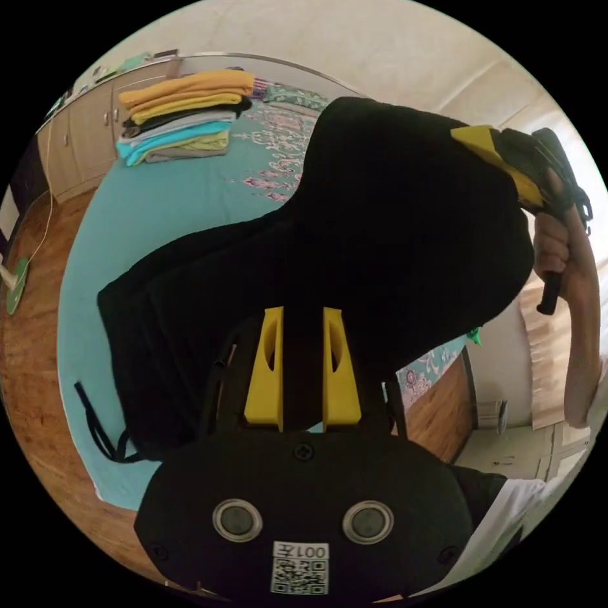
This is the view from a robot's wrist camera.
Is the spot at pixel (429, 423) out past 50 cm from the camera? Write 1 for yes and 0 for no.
1
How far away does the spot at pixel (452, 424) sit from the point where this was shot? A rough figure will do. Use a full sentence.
The spot at pixel (452, 424) lies at roughly 108 cm from the camera.
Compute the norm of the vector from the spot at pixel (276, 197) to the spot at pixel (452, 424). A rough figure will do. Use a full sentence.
The distance from the spot at pixel (276, 197) to the spot at pixel (452, 424) is 205 cm.
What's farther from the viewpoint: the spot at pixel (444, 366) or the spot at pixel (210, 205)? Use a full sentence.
Between the spot at pixel (444, 366) and the spot at pixel (210, 205), the greater distance from the camera belongs to the spot at pixel (444, 366).
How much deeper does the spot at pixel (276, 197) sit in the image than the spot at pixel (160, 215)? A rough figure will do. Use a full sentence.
With the spot at pixel (160, 215) set to zero depth, the spot at pixel (276, 197) sits at 12 cm.
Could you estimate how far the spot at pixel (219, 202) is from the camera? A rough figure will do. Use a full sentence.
The distance from the camera to the spot at pixel (219, 202) is 30 cm.
